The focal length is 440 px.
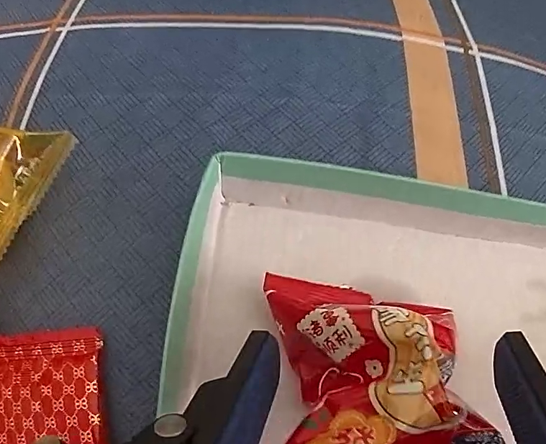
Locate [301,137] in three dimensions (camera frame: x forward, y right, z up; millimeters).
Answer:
(195, 12, 38)

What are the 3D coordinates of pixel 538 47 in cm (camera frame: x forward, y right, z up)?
(24.6, 17.6, 12.4)

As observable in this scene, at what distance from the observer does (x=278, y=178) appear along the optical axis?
0.530ft

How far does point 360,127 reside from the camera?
0.656 feet

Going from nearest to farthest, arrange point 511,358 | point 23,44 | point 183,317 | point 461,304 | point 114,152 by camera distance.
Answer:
point 511,358 → point 183,317 → point 461,304 → point 114,152 → point 23,44

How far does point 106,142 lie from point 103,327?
81mm

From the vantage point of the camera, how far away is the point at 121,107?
0.197m

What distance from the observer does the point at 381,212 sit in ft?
0.563

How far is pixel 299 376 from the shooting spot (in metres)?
0.141

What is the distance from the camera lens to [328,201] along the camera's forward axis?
0.170 m

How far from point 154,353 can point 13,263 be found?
0.074 metres

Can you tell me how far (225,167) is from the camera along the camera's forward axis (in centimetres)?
15.7

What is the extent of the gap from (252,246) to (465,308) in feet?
0.294

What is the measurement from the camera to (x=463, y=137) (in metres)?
0.203

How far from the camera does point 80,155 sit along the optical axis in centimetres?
18.5

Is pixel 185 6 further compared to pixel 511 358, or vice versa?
pixel 185 6

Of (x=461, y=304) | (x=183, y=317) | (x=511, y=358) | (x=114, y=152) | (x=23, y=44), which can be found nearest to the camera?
(x=511, y=358)

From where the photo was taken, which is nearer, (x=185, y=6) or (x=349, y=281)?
(x=349, y=281)

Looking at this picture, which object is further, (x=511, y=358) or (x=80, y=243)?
(x=80, y=243)

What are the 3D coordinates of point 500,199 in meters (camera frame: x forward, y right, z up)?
(0.159, 0.090, 0.009)

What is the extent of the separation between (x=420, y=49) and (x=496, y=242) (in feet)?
0.393

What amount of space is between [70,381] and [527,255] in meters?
0.199

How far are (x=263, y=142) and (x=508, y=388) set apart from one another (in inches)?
5.53
